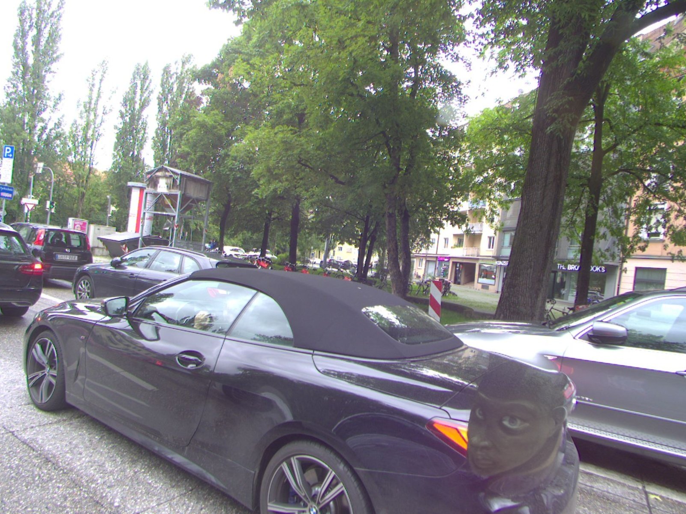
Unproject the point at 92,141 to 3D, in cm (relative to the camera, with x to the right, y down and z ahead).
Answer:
(-3403, -1507, 5809)

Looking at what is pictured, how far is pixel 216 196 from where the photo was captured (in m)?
25.4

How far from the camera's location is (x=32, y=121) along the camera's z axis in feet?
159

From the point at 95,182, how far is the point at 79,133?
756 cm

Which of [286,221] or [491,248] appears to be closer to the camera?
[286,221]

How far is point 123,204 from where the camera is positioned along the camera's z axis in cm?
6367

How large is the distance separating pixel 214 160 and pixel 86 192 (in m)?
50.9

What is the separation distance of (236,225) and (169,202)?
1448 cm

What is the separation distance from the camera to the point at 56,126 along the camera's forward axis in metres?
52.6

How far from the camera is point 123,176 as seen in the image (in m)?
61.7

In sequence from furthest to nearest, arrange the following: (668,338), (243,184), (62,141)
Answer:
(62,141)
(243,184)
(668,338)

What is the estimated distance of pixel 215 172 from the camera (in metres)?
22.2

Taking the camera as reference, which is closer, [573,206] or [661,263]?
[573,206]

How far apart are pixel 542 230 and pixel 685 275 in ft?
78.1

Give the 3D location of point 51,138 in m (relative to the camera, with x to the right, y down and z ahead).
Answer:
(-36.21, -14.14, 53.03)

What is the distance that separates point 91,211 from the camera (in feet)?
210

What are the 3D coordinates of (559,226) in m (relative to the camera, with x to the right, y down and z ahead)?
(4.94, -0.67, 9.64)

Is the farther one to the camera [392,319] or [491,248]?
[491,248]

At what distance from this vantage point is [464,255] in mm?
49373

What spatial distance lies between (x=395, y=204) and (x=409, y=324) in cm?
1134

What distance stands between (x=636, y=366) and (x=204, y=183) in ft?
61.6

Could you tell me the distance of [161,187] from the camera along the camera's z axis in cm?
1909

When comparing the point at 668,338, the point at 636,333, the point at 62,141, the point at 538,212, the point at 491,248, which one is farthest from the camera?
the point at 62,141
